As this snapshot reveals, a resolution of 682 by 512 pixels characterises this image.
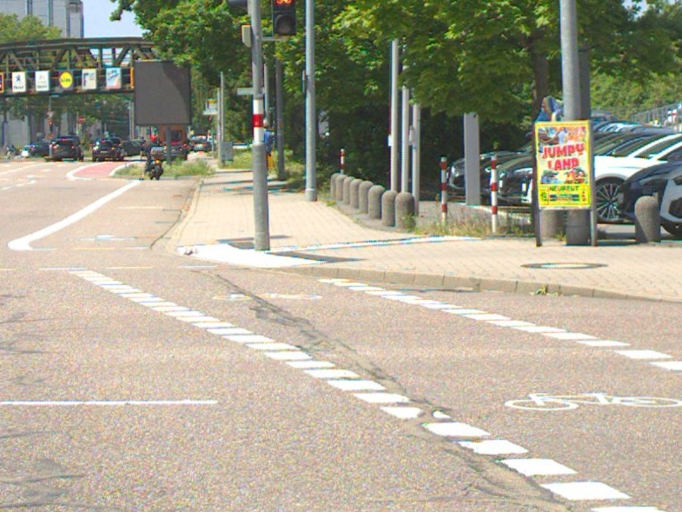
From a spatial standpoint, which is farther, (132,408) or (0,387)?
(0,387)

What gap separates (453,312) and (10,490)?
10426mm

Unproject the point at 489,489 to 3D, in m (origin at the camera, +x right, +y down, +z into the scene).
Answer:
(0.58, 0.91, 11.70)

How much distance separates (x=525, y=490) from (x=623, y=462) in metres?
0.95

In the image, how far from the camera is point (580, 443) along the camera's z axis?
13.3 metres

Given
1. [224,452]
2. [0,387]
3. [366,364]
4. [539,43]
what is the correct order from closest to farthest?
[224,452] < [0,387] < [366,364] < [539,43]

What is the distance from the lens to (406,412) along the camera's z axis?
14575 mm

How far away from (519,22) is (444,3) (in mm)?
1946

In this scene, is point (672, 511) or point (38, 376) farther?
point (38, 376)

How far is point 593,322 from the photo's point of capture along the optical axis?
69.1ft

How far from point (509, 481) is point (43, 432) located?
2.72 m

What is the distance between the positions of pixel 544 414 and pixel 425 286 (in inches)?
445

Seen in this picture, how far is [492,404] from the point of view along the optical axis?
14859 millimetres

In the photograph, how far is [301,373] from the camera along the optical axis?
16.8 metres

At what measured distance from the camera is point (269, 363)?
57.1ft

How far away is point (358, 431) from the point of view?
13.7 meters

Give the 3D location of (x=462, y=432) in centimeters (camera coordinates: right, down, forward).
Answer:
(56, 80, 1374)

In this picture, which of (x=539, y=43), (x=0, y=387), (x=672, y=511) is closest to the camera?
(x=672, y=511)

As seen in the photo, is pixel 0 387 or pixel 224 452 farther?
pixel 0 387

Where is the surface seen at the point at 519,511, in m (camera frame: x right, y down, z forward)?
(0.66, 0.94, 11.05)

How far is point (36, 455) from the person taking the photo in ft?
41.9

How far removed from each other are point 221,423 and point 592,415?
1809 mm

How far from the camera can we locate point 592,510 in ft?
36.7
